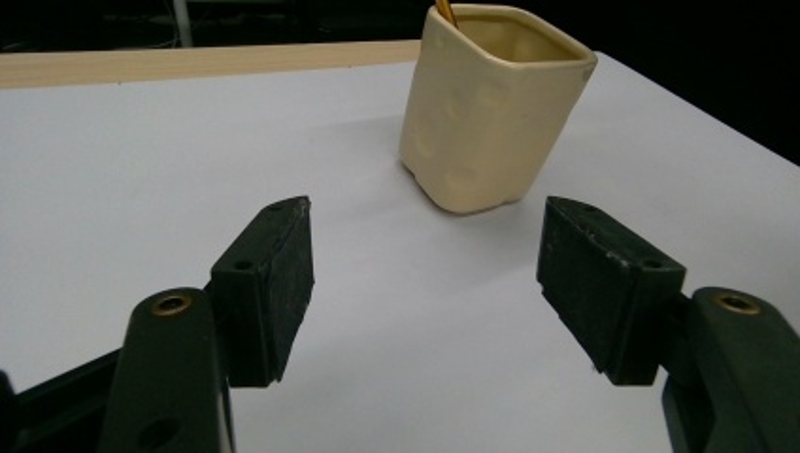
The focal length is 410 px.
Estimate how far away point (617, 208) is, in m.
0.323
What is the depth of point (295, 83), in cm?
37.0
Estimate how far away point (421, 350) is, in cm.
20.7
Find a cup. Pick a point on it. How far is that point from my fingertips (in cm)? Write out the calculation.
Where the fingertips would meet: at (436, 234), depth ~ 11.2 cm
Cup: at (504, 68), depth ~ 20.3 cm
Forward = object depth - fingertip depth = 20.3 - 11.2 = 9.1 cm
Right of the fingertips ~ 4.2 cm
Down from the fingertips ~ -8.1 cm
Straight-line distance = sqrt(forward**2 + right**2 + down**2) = sqrt(9.1**2 + 4.2**2 + (-8.1)**2) = 12.9 cm
